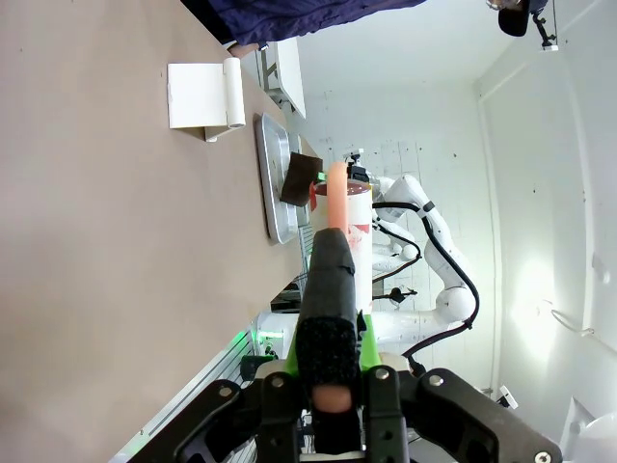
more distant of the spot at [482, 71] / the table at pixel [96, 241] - the spot at [482, 71]
